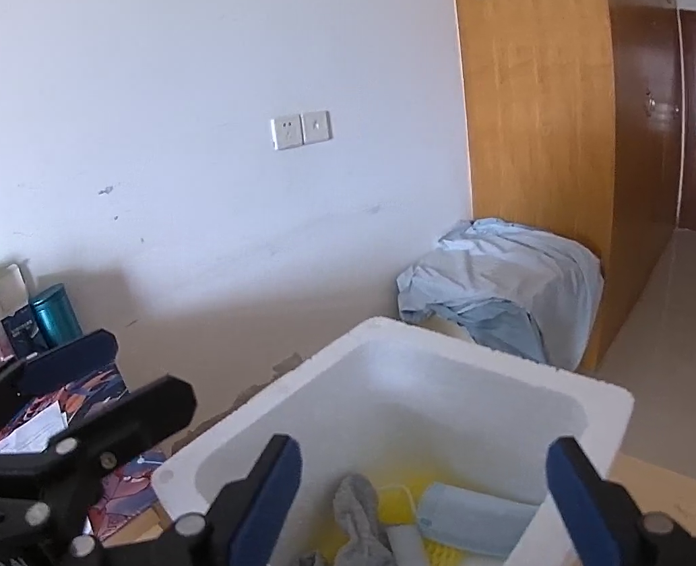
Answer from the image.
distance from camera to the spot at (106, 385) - 0.590m
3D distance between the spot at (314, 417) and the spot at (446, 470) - 0.102m
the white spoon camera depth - not in this picture
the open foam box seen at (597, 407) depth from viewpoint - 0.159m
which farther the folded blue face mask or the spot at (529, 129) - the spot at (529, 129)
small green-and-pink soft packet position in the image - not found
